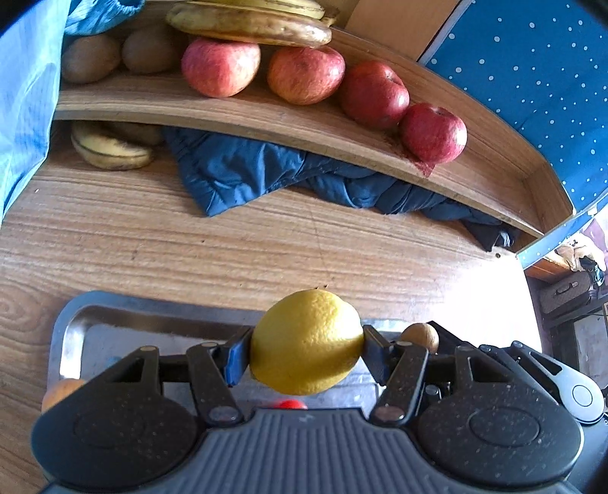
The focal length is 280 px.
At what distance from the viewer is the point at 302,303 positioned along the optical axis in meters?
0.123

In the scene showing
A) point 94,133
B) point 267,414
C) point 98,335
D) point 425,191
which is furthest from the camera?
point 425,191

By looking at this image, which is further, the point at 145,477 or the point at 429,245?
the point at 429,245

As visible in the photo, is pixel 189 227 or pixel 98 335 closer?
pixel 98 335

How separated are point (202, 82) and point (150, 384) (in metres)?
0.199

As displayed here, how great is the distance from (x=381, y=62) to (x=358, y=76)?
5.6cm

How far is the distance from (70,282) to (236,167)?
164mm

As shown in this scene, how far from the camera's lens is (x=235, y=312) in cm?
18.4

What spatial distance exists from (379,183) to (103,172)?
26.9 cm

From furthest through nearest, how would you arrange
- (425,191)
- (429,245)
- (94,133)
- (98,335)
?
1. (429,245)
2. (425,191)
3. (94,133)
4. (98,335)

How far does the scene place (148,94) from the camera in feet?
0.571

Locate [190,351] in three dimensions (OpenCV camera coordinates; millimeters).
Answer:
(-41, 32, 91)

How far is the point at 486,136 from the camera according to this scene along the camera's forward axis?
29.3cm

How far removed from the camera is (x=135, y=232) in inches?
7.64

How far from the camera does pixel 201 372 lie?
78 mm

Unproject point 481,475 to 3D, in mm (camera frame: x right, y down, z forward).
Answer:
(34, 41, 35)

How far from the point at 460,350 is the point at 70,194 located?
0.981 ft

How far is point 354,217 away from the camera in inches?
10.88

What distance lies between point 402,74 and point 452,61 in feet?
0.215

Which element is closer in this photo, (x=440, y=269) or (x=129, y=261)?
(x=129, y=261)

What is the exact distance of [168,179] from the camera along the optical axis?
22.4 centimetres

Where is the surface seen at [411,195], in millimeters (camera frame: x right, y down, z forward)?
(110, -71, 276)

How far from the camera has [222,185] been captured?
0.223 meters
